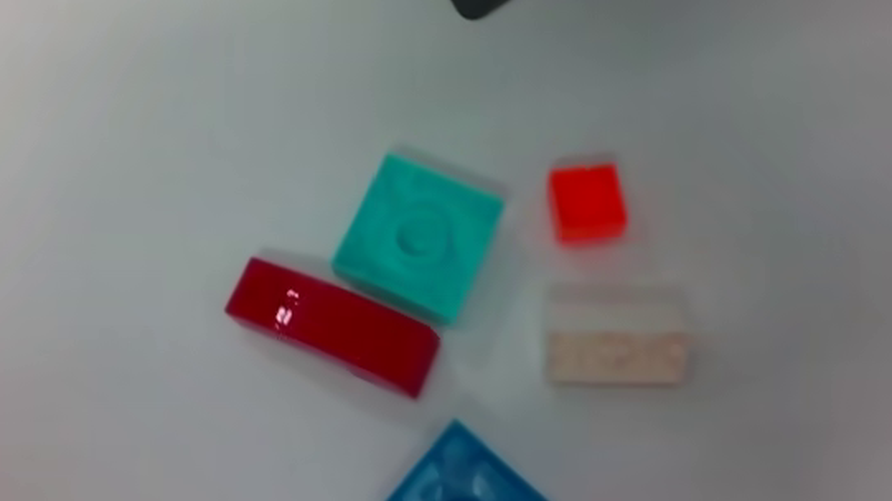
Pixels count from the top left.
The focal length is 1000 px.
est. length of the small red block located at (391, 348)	1.9 inches
